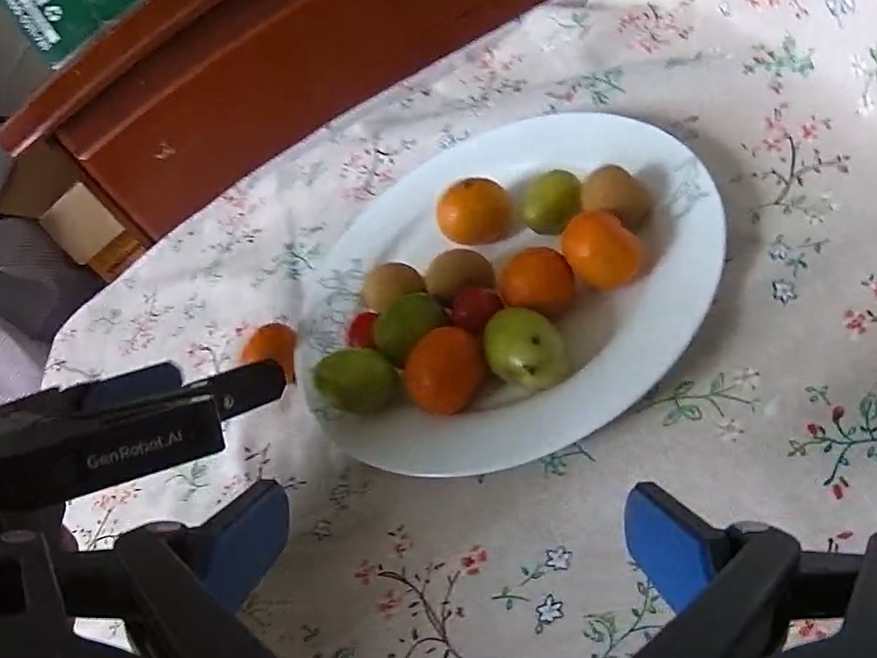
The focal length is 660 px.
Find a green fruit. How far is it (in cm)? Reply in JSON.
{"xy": [352, 378], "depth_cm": 26.0}
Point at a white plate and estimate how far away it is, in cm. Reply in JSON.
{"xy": [623, 338], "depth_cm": 24.1}
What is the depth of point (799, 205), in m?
0.25
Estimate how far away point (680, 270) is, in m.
0.24
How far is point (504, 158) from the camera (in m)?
0.34
